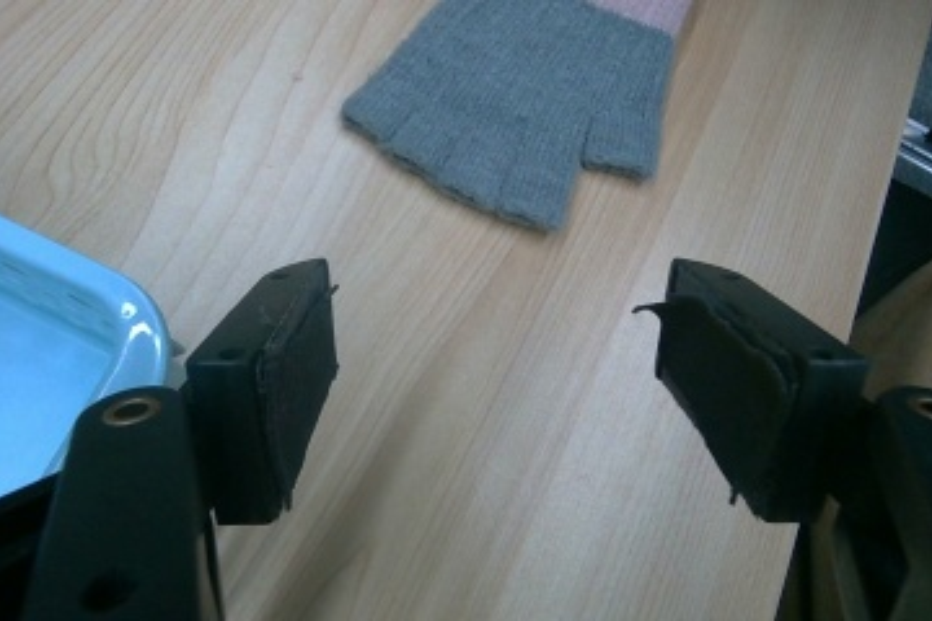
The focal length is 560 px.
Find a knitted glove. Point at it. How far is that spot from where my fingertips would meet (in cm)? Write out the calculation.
Where the fingertips would meet: pixel (485, 286), depth ≈ 10.8 cm
Knitted glove: pixel (516, 97), depth ≈ 22.5 cm
Forward = object depth − fingertip depth = 22.5 − 10.8 = 11.7 cm
Right of the fingertips ≈ 1.7 cm
Down from the fingertips ≈ -8.1 cm
Straight-line distance = √(forward² + right² + down²) = √(11.7² + 1.7² + (-8.1)²) = 14.3 cm
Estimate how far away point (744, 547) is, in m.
0.184
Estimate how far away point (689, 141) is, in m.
0.233
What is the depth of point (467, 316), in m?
0.196
